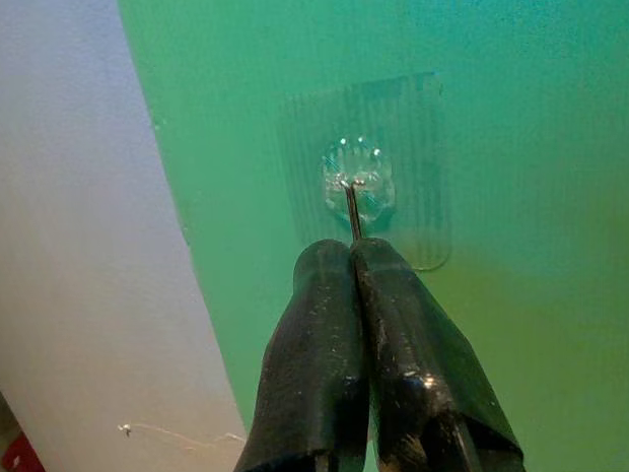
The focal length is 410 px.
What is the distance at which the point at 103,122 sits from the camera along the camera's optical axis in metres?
0.198

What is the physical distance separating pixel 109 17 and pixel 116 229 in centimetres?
11.2

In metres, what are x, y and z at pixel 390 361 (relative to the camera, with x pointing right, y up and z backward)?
(0.011, -0.019, -0.062)

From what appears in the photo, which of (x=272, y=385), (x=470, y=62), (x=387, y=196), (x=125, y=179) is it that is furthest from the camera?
(x=125, y=179)

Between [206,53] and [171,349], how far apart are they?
7.38 inches

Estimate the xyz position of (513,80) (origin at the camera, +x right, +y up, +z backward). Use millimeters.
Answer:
(51, 39, -103)

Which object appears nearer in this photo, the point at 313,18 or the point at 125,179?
the point at 313,18

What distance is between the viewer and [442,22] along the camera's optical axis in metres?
0.103

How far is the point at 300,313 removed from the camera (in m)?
0.069

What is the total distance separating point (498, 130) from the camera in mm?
108

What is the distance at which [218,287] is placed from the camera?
19.9 centimetres

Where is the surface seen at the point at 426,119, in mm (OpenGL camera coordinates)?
(32, 33, -115)

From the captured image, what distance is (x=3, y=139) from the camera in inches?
9.71

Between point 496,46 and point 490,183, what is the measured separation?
0.117 feet

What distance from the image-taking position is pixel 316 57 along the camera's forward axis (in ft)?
0.398

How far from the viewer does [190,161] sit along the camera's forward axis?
0.168m

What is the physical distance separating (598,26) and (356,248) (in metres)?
0.075

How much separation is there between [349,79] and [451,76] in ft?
0.095

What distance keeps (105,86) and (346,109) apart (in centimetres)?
12.6

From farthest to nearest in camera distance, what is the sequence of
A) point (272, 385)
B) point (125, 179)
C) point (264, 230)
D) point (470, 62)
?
point (125, 179) → point (264, 230) → point (470, 62) → point (272, 385)

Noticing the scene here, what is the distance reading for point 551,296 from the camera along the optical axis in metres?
0.120

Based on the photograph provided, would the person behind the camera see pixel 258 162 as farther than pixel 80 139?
No

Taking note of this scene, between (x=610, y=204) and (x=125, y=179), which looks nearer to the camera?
(x=610, y=204)
